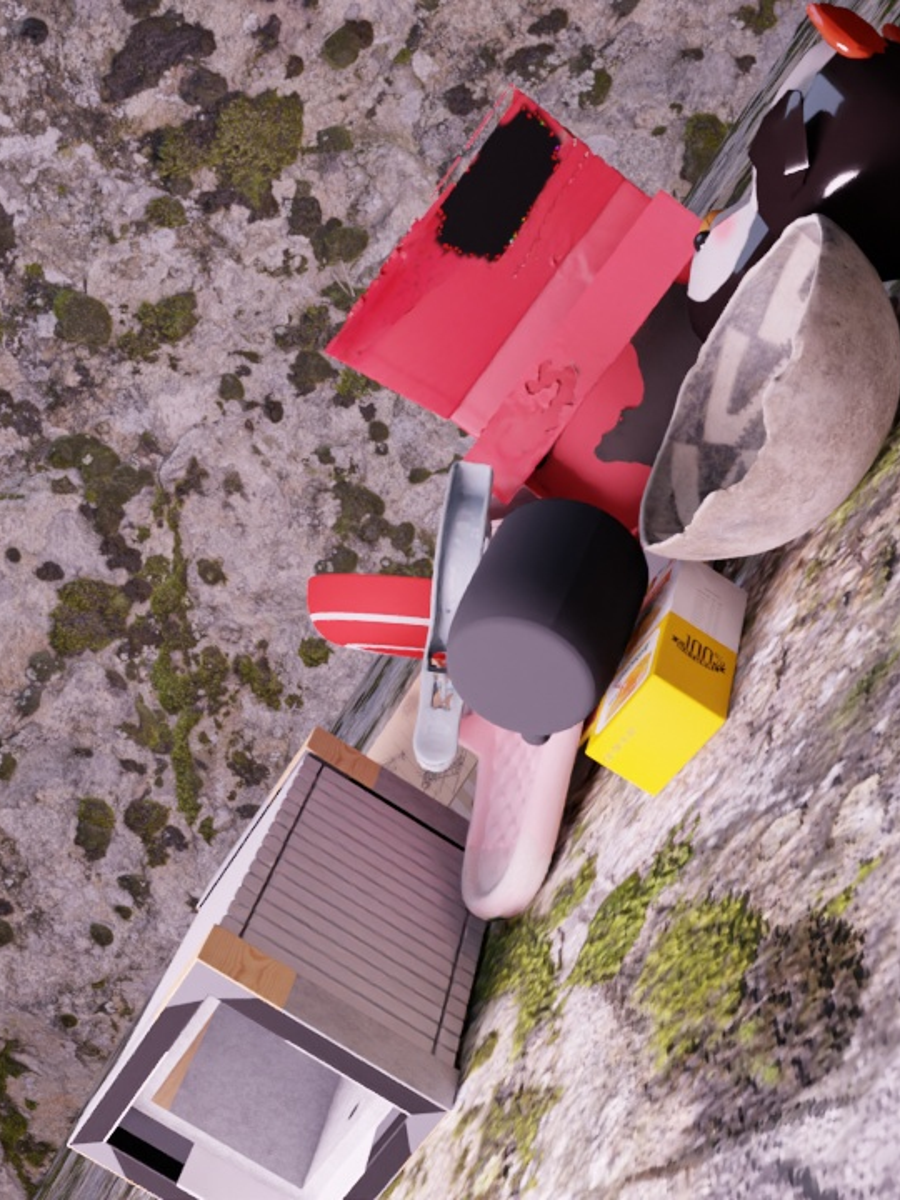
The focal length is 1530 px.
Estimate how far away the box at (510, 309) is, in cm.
104.3
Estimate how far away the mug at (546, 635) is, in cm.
77.5
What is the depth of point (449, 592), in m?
0.804
